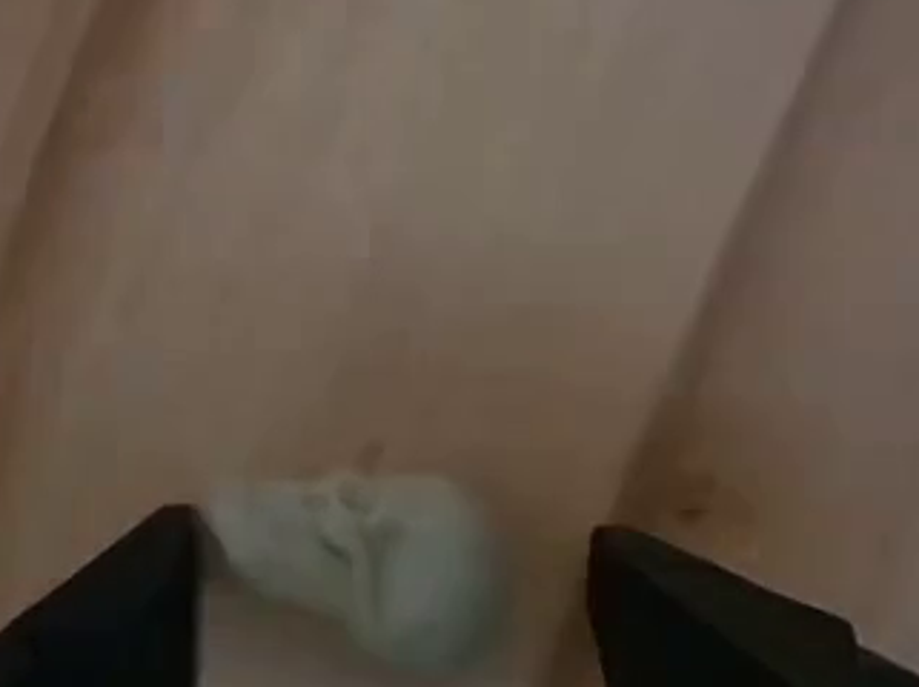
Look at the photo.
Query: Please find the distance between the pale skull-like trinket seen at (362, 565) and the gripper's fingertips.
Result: That's about 1.2 centimeters.
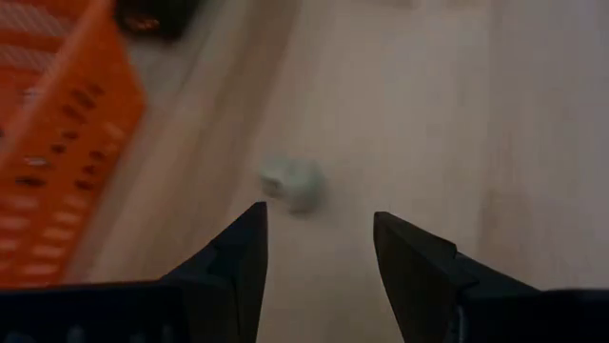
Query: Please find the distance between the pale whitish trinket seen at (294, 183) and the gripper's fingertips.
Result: That's about 3.7 centimeters.
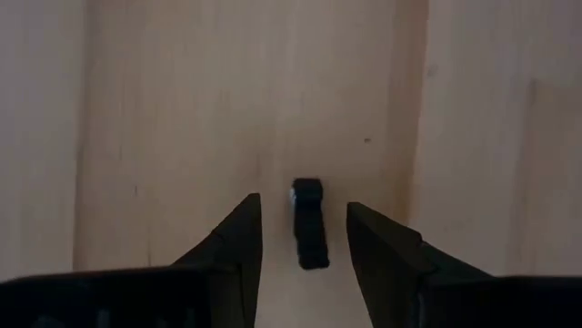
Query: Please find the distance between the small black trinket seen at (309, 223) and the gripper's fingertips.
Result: That's about 0.8 centimeters.
